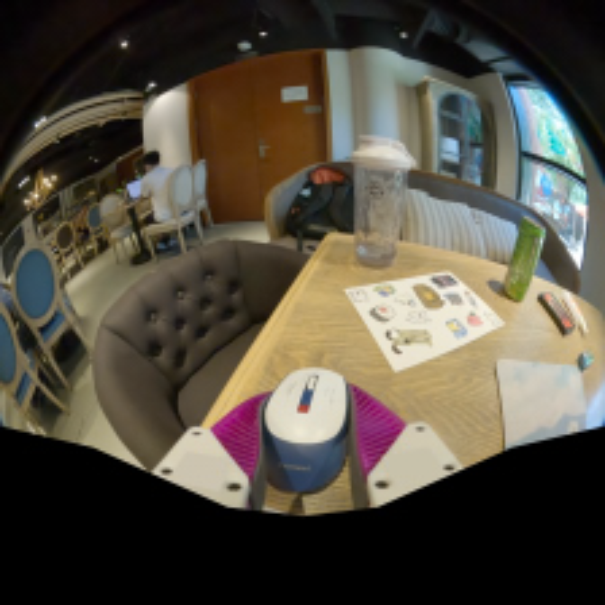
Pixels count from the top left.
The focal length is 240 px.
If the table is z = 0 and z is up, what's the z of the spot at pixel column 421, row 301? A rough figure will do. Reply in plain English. Relative to the table, the height of the spot at pixel column 421, row 301 is 0 millimetres.
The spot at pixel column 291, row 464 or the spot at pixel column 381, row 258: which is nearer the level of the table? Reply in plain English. Of the spot at pixel column 291, row 464 and the spot at pixel column 381, row 258, the spot at pixel column 381, row 258 is lower.
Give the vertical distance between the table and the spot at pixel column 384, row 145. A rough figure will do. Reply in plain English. Measured up from the table, the spot at pixel column 384, row 145 is at 208 millimetres.
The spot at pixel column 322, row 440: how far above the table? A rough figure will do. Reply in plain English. The spot at pixel column 322, row 440 is 85 millimetres above the table.
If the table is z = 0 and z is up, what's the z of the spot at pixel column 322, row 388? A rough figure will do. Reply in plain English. Relative to the table, the height of the spot at pixel column 322, row 388 is 79 millimetres.
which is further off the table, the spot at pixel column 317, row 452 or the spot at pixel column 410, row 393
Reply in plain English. Of the spot at pixel column 317, row 452 and the spot at pixel column 410, row 393, the spot at pixel column 317, row 452 is higher.
